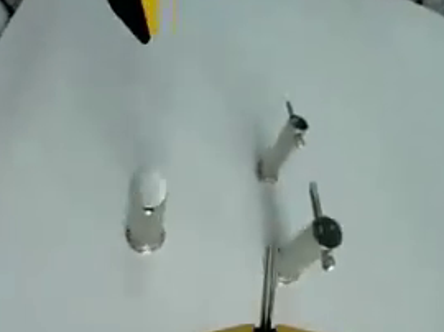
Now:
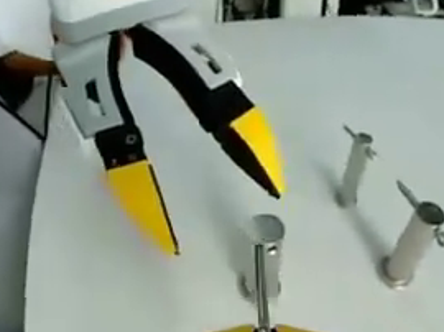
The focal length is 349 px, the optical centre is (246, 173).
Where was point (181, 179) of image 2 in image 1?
[117, 95]
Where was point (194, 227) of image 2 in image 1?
[109, 149]
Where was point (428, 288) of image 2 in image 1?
[308, 293]
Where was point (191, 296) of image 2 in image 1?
[80, 218]
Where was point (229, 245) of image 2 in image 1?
[134, 178]
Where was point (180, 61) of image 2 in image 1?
moved
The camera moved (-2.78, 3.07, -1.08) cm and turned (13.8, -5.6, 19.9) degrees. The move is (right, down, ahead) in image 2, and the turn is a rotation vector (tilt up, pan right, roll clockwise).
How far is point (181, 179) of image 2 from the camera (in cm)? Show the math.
Same point in image 1: (117, 95)
Lens distortion: too large to triangulate
Estimated depth ≈ 28.8 cm
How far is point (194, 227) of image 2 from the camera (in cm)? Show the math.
Same point in image 1: (109, 149)
Lens distortion: too large to triangulate
Estimated depth ≈ 25.0 cm
